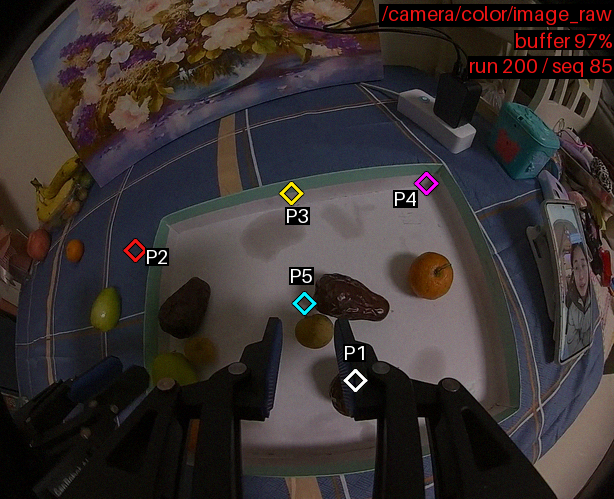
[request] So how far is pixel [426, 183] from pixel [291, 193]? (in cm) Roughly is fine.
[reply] It comes to 14 cm.
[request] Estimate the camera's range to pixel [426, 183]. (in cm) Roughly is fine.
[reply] 21 cm.
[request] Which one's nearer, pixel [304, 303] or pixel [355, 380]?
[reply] The closer one is pixel [355, 380].
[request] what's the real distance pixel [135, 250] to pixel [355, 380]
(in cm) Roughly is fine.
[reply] Best guess: 29 cm.
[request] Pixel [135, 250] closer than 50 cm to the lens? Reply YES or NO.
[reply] YES
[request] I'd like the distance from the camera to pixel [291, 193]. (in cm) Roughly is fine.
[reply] 21 cm, roughly.
